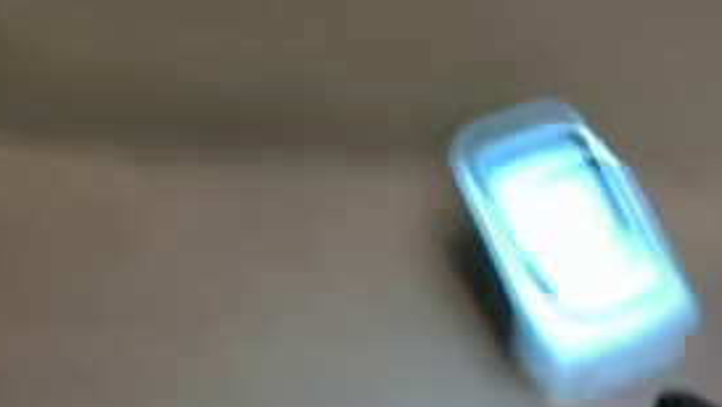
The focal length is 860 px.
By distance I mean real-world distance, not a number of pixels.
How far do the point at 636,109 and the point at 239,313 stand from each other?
287 millimetres

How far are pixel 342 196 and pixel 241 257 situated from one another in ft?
0.276

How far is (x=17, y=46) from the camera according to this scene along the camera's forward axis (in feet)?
1.770

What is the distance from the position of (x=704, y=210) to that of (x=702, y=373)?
11.8 centimetres

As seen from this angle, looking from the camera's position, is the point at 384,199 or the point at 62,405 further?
the point at 384,199

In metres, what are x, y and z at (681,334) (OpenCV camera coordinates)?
(0.189, 0.078, 0.579)

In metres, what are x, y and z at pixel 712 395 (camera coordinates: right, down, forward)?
(0.198, 0.109, 0.559)

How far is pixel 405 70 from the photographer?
1.848ft

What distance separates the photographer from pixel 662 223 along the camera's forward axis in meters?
0.621

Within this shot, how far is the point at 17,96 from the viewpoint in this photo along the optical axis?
1.910 ft

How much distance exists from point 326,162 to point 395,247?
3.14 inches

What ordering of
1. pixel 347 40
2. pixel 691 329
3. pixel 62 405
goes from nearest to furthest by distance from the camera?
pixel 62 405 < pixel 347 40 < pixel 691 329

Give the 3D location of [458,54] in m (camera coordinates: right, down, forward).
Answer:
(0.058, -0.093, 0.549)

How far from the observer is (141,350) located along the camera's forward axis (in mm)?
528

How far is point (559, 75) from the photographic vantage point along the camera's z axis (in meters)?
0.567

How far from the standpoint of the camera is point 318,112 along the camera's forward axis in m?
0.597

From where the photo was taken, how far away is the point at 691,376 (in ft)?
1.852

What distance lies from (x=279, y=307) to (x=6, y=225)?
7.73 inches

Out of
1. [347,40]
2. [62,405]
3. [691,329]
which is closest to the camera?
[62,405]

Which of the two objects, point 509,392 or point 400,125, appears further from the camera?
point 400,125

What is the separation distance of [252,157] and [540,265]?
0.705 feet

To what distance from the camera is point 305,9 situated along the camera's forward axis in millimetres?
516
